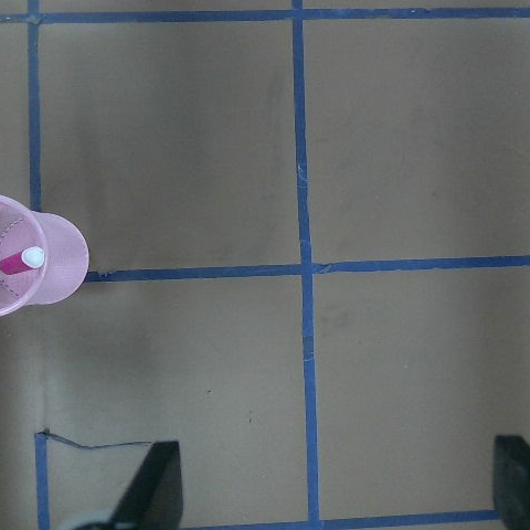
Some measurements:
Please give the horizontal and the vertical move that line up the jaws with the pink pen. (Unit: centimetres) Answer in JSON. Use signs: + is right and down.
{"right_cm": -19.8, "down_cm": -3.9}
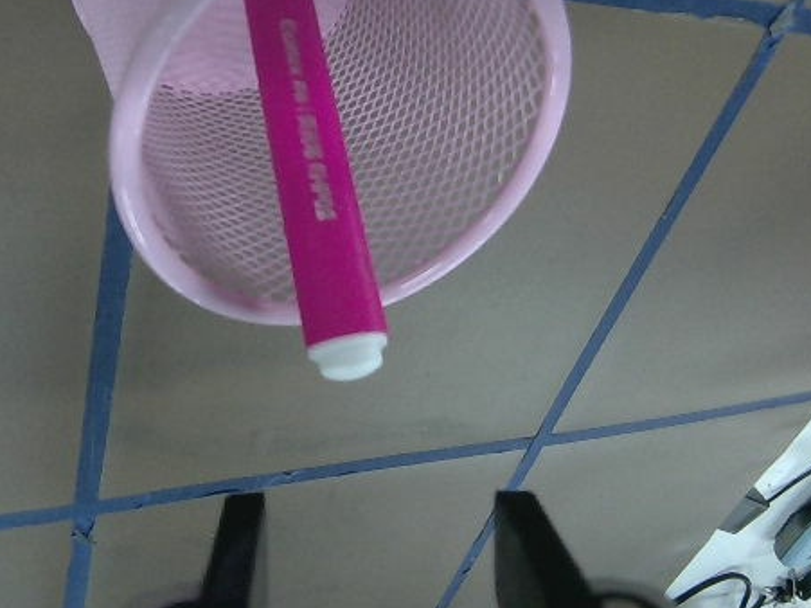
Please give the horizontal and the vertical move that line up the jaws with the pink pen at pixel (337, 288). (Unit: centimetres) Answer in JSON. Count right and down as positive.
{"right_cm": -0.8, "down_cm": -5.0}
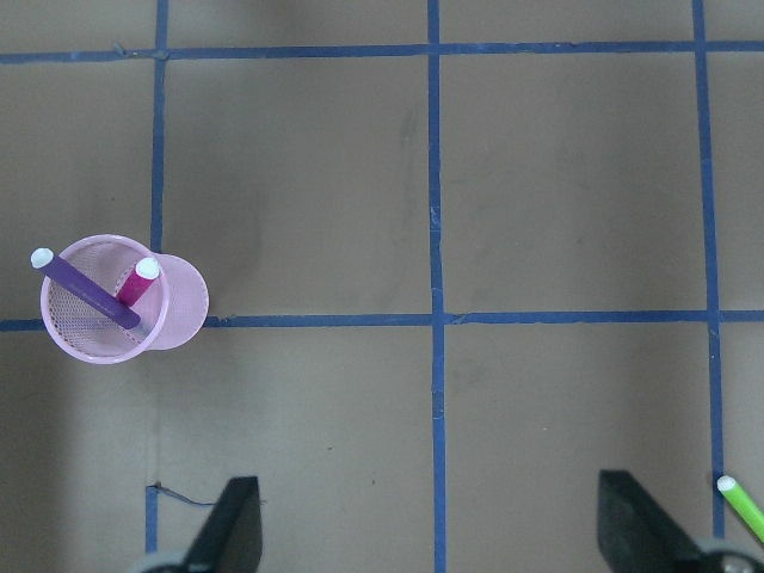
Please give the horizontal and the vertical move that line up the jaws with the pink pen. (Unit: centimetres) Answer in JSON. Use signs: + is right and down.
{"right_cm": -17.2, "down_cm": -4.3}
